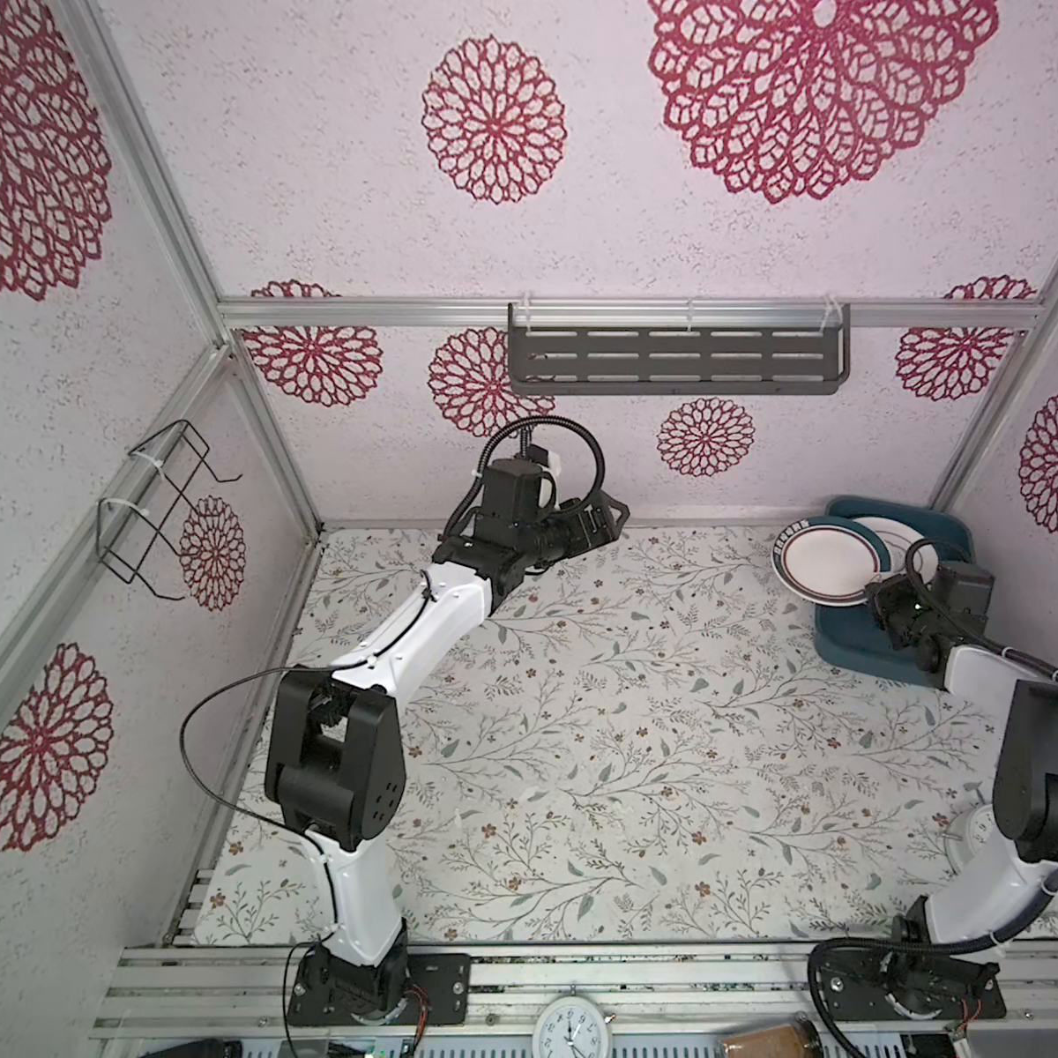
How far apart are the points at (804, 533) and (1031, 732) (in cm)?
59.5
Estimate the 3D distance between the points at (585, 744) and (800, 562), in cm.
43.6
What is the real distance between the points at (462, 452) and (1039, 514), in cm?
94.2
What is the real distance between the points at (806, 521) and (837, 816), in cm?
45.7
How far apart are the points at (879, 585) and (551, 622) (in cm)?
50.7
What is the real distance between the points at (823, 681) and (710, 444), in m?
0.452
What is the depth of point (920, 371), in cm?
105.8
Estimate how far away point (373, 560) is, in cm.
119.2
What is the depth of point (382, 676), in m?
0.522
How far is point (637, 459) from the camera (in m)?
1.194
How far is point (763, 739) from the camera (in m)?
0.962
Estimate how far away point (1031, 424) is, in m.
1.023
